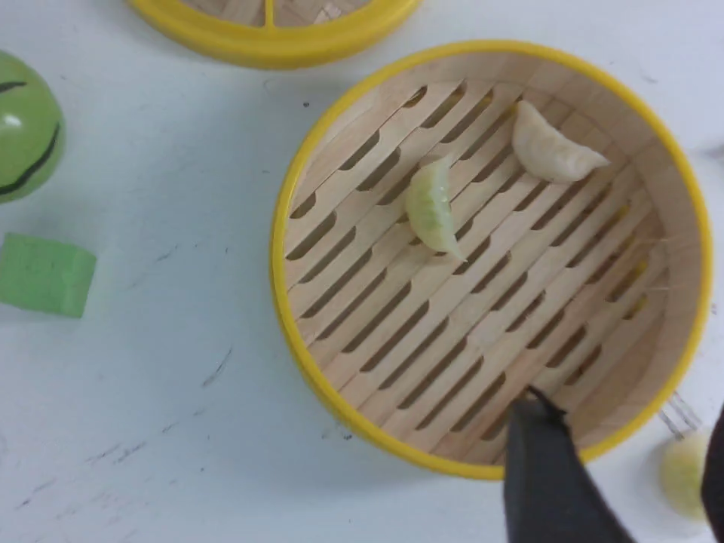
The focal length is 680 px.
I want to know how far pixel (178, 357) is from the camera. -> ~0.376 meters.
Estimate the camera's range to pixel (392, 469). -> ~0.377 meters.
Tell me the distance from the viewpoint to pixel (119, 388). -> ~0.369 meters.
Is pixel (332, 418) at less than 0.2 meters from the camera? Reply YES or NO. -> NO.
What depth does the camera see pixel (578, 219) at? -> ~0.383 meters.
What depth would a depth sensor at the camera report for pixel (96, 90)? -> ~0.398 meters.
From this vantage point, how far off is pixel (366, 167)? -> ~0.376 meters.
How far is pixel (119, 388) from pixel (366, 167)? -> ~0.179 meters.
